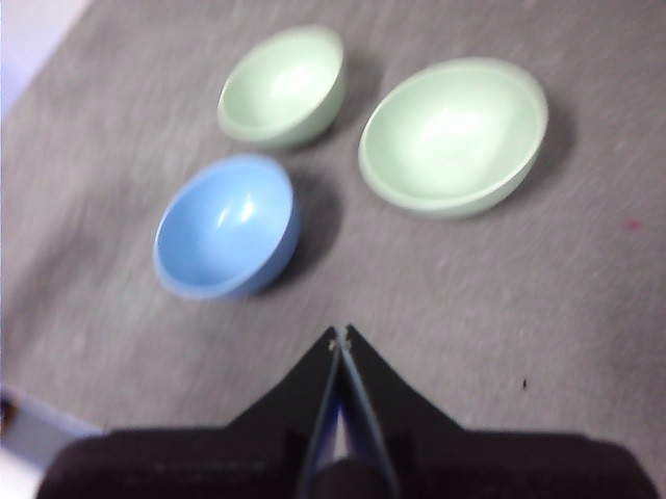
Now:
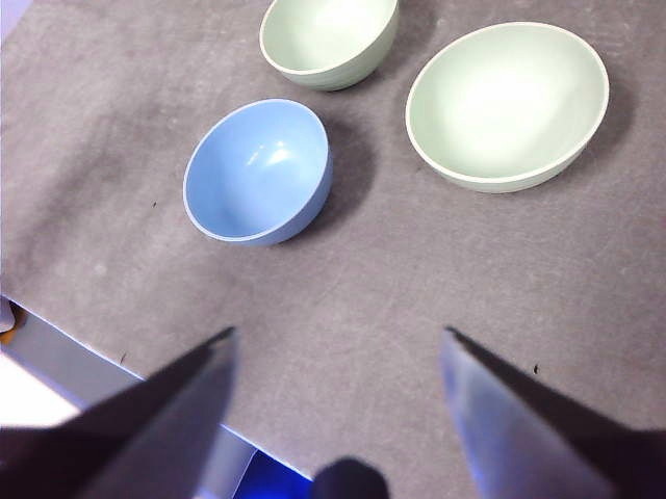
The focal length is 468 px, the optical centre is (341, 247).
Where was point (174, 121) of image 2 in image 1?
[146, 195]
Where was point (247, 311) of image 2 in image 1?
[227, 368]
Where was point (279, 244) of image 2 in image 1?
[255, 296]
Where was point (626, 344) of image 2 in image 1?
[610, 346]
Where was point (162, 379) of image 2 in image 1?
on the gripper
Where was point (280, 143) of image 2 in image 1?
[246, 200]
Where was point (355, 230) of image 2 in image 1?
[329, 272]
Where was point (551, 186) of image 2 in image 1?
[511, 205]
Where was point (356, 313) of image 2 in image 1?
hidden
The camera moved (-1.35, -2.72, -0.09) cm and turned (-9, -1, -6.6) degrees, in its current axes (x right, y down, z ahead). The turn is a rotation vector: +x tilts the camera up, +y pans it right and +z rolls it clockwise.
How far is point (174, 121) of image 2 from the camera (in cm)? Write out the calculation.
In image 1: (146, 195)
Lens distortion: small
Without the rotation = (146, 195) rotated by (9, 1, 6.6) degrees = (161, 97)
Parallax in y = 97 − 121 = -24 px
Pixels from centre = 97 − 247 = -150 px
Depth = (focal length × move down − pixels from centre × move ahead) ÷ parallax = (468 × (-2.72) − (-150) × (-0.09)) ÷ (-24) = (-1272.96 − 13.5) ÷ (-24) = -1286.46 ÷ (-24) = 53.6 cm
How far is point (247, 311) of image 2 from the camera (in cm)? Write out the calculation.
In image 1: (227, 368)
Lens distortion: small
Without the rotation = (227, 368) rotated by (9, 1, 6.6) degrees = (230, 279)
Parallax in y = 279 − 311 = -32 px
Pixels from centre = 279 − 247 = 32 px
Depth = (focal length × move down − pixels from centre × move ahead) ÷ parallax = (468 × (-2.72) − 32 × (-0.09)) ÷ (-32) = (-1272.96 − (-2.88)) ÷ (-32) = -1270.08 ÷ (-32) = 39.7 cm
